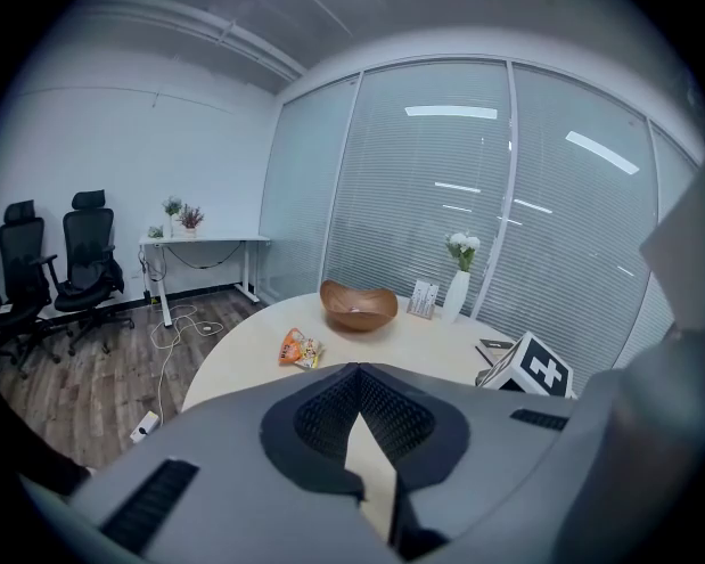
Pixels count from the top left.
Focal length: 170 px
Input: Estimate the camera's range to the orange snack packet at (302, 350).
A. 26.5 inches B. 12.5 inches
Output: B. 12.5 inches
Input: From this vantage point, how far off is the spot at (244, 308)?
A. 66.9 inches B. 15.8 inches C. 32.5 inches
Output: A. 66.9 inches
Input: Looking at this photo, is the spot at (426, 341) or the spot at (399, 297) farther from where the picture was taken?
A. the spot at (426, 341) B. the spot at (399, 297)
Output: B. the spot at (399, 297)
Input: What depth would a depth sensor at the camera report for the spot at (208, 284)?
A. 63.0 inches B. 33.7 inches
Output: A. 63.0 inches
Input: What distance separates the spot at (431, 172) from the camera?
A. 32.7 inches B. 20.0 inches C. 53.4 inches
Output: A. 32.7 inches
